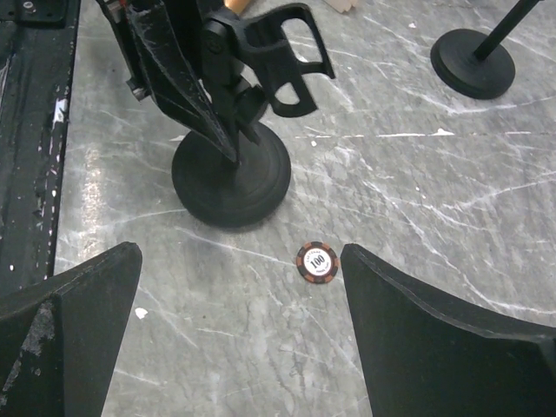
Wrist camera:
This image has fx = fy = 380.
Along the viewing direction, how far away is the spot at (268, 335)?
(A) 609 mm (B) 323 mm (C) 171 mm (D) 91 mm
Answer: B
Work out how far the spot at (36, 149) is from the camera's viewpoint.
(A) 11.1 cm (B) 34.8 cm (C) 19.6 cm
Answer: B
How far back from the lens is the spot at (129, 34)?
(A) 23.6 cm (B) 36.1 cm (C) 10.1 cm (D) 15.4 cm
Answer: A
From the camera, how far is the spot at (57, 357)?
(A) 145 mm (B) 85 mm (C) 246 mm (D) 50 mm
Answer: B
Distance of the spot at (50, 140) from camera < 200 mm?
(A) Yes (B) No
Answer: B
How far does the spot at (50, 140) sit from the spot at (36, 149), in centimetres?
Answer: 1.6 cm
